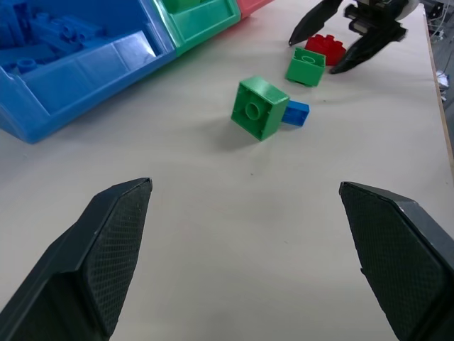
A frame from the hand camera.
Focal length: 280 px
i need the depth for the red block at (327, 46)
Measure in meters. About 0.305 m
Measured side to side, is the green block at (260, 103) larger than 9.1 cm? No
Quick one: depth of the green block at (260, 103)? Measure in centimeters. About 19.6 cm
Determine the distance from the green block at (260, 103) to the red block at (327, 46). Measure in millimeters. About 165 mm
